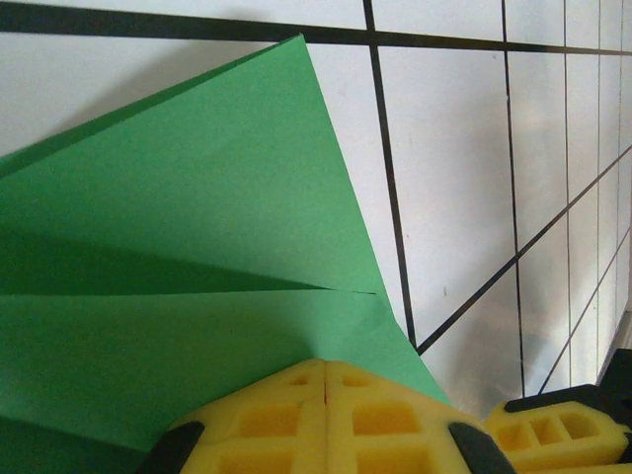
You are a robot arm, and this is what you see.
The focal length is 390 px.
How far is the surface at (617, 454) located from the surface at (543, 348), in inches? It comes to 4.6 inches.
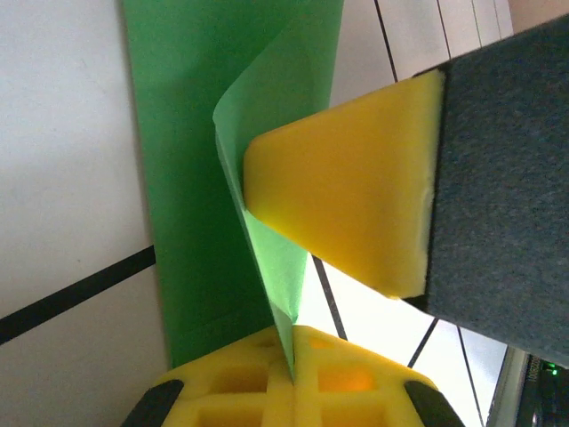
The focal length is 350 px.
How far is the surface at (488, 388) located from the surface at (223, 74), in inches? It comes to 10.4 inches.
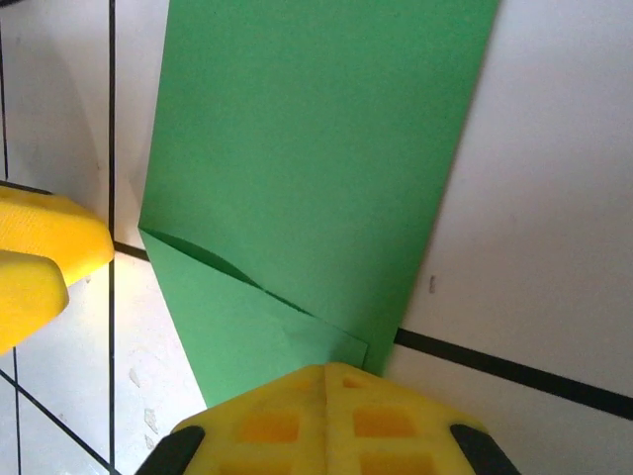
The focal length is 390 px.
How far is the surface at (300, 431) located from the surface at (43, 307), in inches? It comes to 3.1 inches.
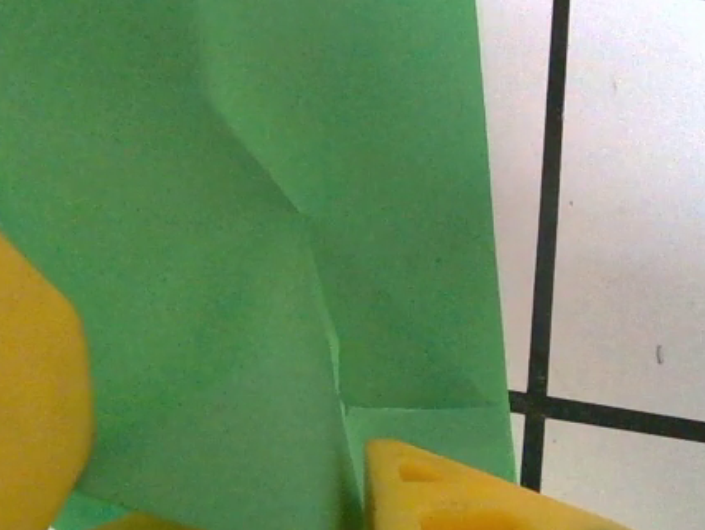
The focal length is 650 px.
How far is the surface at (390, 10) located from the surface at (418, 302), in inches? It comes to 2.5 inches.
